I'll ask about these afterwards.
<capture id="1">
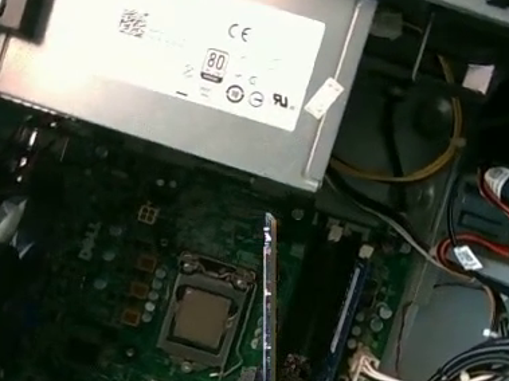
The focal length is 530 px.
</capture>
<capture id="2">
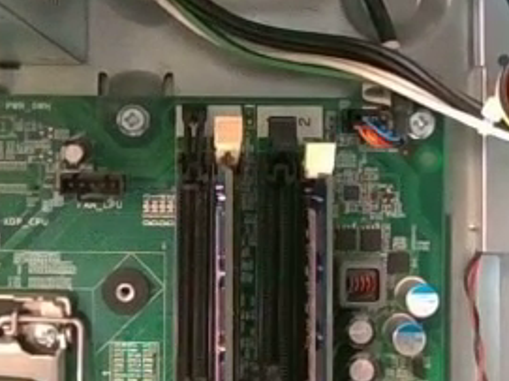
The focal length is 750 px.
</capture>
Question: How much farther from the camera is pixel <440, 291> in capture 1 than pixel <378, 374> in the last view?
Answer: 17.6 centimeters.

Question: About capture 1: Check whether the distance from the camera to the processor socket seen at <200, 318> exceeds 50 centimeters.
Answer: Nope.

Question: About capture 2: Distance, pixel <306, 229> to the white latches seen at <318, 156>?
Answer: 1.7 centimeters.

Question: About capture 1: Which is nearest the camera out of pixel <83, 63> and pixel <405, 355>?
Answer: Pixel <83, 63>.

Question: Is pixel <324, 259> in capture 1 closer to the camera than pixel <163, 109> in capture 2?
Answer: Nope.

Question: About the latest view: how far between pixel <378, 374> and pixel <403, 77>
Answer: 7.2 centimeters.

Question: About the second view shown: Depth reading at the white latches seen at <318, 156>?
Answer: 17.2 centimeters.

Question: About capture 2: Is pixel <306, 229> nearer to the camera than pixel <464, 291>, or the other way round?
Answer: Pixel <306, 229>.

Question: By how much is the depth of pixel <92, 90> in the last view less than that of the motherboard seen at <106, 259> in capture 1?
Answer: 14.1 centimeters.

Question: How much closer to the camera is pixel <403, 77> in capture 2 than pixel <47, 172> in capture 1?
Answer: 12.1 centimeters.

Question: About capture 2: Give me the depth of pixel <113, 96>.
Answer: 18.6 centimeters.

